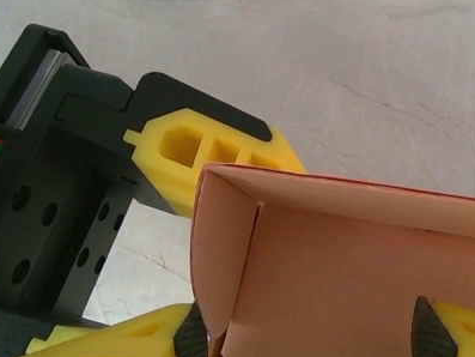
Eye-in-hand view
How much farther forward along the approach axis is the box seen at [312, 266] than the fingertips, in cm?
=> 1.8
